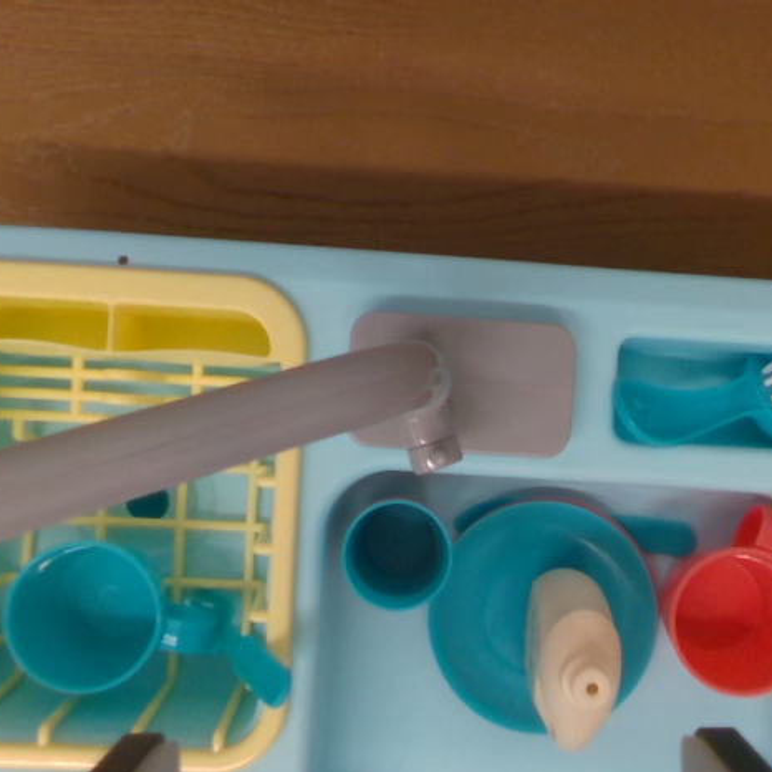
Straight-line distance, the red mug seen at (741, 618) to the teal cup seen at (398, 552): 21 centimeters.
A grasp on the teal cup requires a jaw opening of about 6 centimeters.
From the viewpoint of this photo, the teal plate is 59 centimeters away.
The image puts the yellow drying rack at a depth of 52 centimeters.
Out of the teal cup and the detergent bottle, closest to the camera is the detergent bottle.
